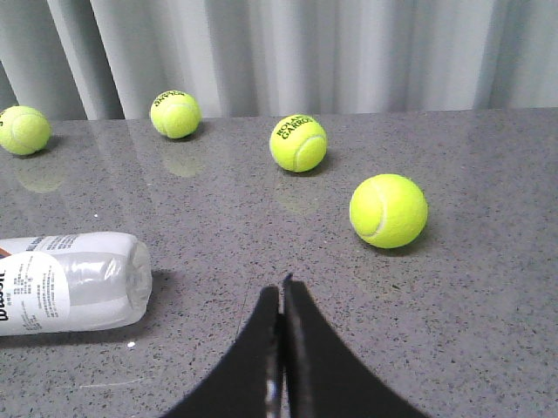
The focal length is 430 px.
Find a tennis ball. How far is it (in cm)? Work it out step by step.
Position in the image: (388, 208)
Edges: (350, 211), (427, 211)
Size in pixels = 427 - 350 = 77 px
Real size ~ 6.5 cm
Distance = focal length * real size / size in pixels = 430 * 6.5 / 77 = 36.3 cm
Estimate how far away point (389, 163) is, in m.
0.518
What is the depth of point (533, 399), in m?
0.268
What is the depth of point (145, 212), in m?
0.473
